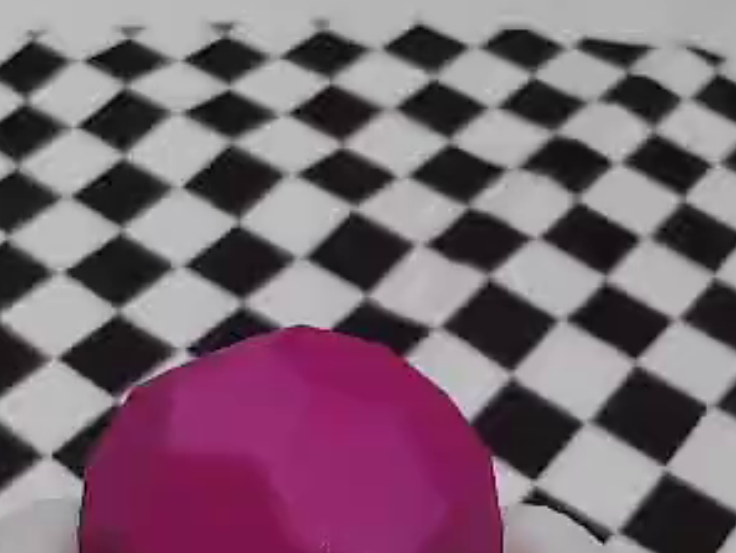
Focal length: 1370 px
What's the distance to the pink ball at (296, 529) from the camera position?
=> 10.0 cm
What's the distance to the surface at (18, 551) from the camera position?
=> 11.0 cm
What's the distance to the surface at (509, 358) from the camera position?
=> 29.7 cm
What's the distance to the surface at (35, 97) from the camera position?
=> 36.2 cm
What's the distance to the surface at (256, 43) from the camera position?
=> 38.3 cm
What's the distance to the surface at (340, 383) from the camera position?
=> 11.0 cm
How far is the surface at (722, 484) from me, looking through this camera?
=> 27.4 cm
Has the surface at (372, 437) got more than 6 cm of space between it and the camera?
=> yes
